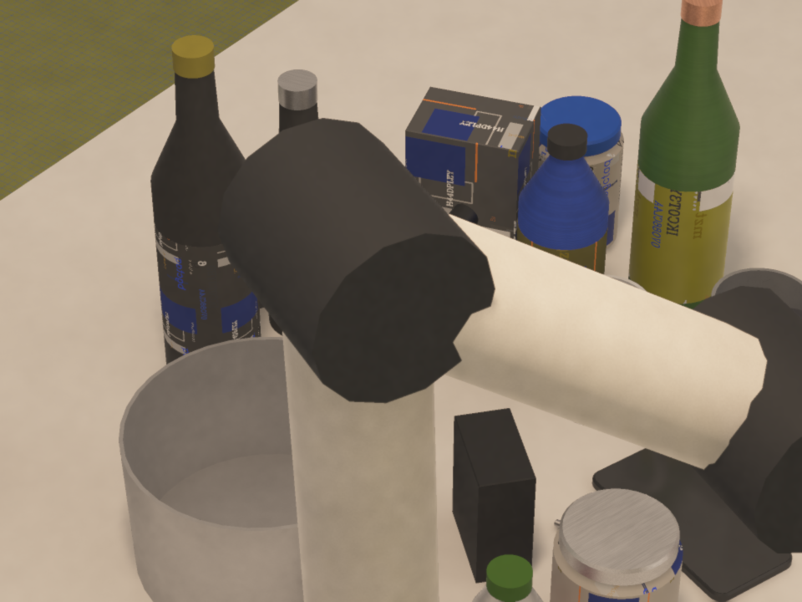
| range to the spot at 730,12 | 2.23 meters |
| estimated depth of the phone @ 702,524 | 1.67 meters |
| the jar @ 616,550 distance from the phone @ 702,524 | 0.17 meters |
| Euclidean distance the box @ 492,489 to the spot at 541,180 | 0.27 meters |
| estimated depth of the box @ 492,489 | 1.58 meters |
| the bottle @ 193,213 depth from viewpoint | 1.68 meters |
